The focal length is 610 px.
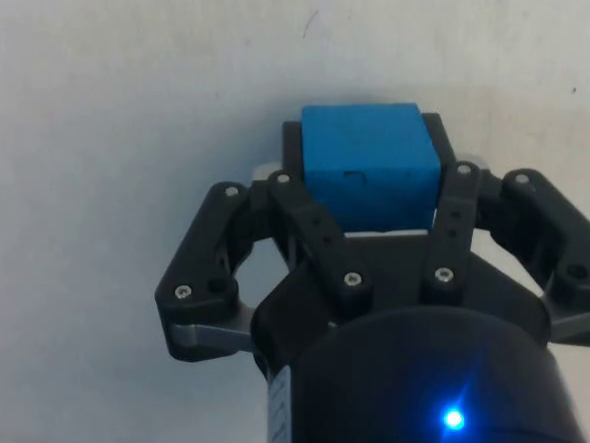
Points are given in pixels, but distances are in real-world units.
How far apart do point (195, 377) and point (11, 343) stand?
0.12 metres

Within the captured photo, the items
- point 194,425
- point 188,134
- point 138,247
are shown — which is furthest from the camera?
point 194,425

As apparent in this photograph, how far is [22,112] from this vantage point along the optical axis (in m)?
0.30

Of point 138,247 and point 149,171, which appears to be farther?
point 138,247

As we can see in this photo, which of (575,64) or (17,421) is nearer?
(575,64)

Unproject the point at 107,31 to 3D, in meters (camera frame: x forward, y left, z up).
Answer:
(0.277, 0.084, 0.086)

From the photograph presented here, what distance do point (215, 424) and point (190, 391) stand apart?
0.04m

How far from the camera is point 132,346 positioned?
40.8cm

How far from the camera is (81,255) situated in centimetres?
35.9

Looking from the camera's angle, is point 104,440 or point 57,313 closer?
point 57,313

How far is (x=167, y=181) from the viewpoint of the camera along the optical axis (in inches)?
12.84

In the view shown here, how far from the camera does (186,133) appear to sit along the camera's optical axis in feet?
1.01

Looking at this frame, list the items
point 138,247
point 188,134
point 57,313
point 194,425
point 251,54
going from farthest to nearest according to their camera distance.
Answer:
1. point 194,425
2. point 57,313
3. point 138,247
4. point 188,134
5. point 251,54

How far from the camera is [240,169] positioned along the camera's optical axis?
32.0cm

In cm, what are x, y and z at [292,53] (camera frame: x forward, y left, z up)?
(28.1, 0.1, 7.7)

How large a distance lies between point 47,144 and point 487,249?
0.26 metres

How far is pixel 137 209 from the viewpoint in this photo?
338 mm

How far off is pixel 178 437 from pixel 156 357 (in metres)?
0.09

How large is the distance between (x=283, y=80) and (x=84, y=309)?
0.20 metres

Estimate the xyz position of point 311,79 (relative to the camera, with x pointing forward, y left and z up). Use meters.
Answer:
(0.288, -0.008, 0.067)

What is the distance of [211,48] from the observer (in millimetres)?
280

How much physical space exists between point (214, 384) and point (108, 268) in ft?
0.40

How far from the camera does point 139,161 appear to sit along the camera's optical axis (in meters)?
0.32
